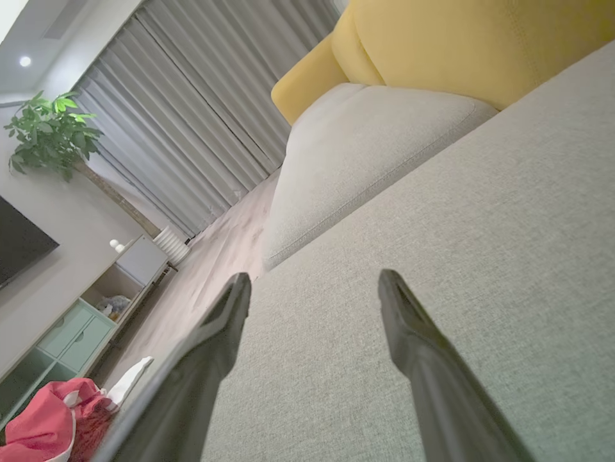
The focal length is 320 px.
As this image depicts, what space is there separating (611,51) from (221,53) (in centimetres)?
368.1

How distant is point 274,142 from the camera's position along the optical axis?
12.348 feet

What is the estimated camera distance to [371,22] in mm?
1110

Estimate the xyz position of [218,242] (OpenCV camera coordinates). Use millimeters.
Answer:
(-809, 112, 2897)

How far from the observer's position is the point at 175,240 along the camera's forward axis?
3475mm

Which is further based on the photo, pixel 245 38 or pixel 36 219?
pixel 245 38

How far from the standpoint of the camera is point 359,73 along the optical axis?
5.825 ft

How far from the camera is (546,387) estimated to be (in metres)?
0.142

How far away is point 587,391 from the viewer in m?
0.131

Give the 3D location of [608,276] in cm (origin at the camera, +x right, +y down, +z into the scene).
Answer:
(16.0, 2.4, 16.0)

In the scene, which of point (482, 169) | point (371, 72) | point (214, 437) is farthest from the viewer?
point (371, 72)

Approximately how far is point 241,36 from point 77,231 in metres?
2.490

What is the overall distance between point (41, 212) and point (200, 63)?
210.3 cm

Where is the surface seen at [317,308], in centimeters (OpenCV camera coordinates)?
(1.0, 7.6, 30.3)

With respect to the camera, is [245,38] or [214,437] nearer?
[214,437]

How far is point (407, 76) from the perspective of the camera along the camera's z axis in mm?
1070

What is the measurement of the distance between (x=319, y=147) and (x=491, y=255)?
84.1 centimetres

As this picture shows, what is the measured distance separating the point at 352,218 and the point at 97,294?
2914 millimetres

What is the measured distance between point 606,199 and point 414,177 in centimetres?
22.8

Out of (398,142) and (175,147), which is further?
(175,147)

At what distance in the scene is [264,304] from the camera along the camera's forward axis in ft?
1.285

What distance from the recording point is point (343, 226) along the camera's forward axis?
43.0 cm

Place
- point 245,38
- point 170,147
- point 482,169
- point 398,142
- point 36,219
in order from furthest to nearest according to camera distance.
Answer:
1. point 170,147
2. point 245,38
3. point 36,219
4. point 398,142
5. point 482,169
